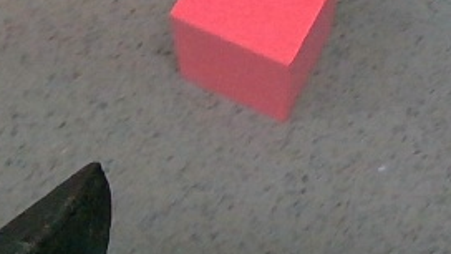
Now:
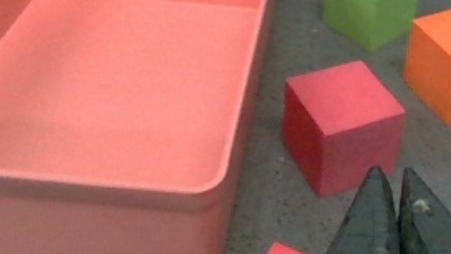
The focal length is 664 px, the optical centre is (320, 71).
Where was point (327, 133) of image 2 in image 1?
out of view
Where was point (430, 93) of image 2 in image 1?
out of view
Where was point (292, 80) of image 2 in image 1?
out of view
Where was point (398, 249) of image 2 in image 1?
on the gripper
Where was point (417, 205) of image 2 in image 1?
on the gripper
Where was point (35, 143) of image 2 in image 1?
out of view
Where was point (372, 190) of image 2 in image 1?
on the gripper
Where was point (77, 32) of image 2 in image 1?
out of view
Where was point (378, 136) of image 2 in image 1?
out of view
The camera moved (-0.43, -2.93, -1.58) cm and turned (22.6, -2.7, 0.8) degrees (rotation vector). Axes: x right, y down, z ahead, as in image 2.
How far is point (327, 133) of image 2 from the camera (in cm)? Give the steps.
In image 1: out of view, so can't triangulate
Depth ≈ 40.5 cm
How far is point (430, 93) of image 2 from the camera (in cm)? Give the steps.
In image 1: out of view, so can't triangulate
Depth ≈ 51.9 cm
